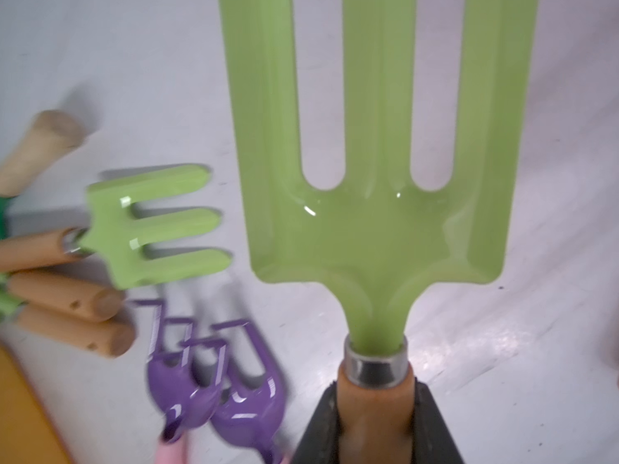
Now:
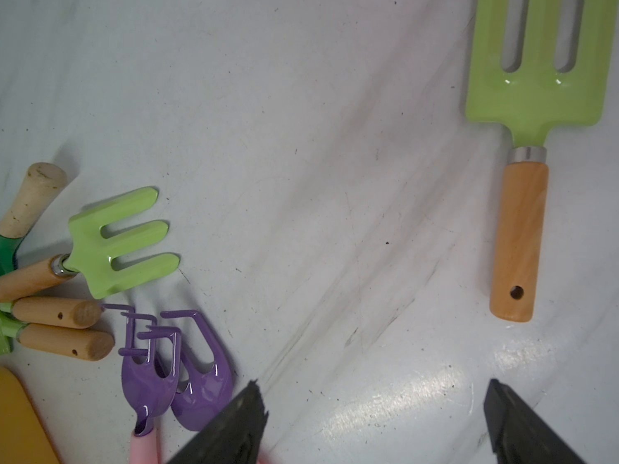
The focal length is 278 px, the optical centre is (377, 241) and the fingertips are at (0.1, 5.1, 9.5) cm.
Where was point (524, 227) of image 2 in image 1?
out of view
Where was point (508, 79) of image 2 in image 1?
out of view
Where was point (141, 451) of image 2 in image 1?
[168, 457]
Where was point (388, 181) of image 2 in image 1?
[518, 219]
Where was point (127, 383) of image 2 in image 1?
[155, 386]
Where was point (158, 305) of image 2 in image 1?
[198, 304]
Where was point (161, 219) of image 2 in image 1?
[211, 207]
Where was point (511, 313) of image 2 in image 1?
out of view
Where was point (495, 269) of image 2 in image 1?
out of view
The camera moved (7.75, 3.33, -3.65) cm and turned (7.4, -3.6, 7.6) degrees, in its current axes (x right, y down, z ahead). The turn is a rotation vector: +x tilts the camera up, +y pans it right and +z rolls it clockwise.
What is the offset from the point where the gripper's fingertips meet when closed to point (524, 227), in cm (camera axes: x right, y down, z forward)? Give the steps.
In image 1: out of view, so can't triangulate
Depth ≈ 14.7 cm
Right of the camera = (x - centre x) · depth / focal length = (524 - 377) · 14.7 / 278 = 7.8 cm
Down from the camera = (y - centre y) · depth / focal length = (227 - 241) · 14.7 / 278 = -0.7 cm
Offset = (right, down, depth) - fingertips = (7.8, -0.7, 14.7) - (0.1, 5.1, 9.5) = (7.7, -5.8, 5.2) cm
Would closing now pinch that exact spot? no
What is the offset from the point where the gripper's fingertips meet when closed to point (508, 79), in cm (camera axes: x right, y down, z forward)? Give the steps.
In image 1: out of view, so can't triangulate
Depth ≈ 15.5 cm
Right of the camera ≈ 7.4 cm
Down from the camera ≈ -8.5 cm
Offset = (right, down, depth) - fingertips = (7.4, -8.5, 15.5) - (0.1, 5.1, 9.5) = (7.3, -13.6, 6.0) cm
Would closing now pinch that exact spot? no
